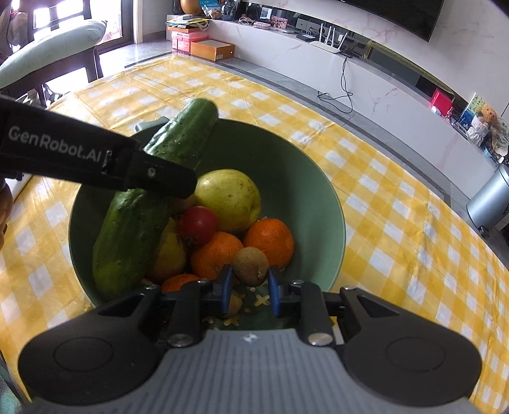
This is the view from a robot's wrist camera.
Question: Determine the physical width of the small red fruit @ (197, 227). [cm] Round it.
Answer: Roughly 3 cm

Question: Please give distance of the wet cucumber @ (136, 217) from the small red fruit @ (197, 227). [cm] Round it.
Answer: Roughly 5 cm

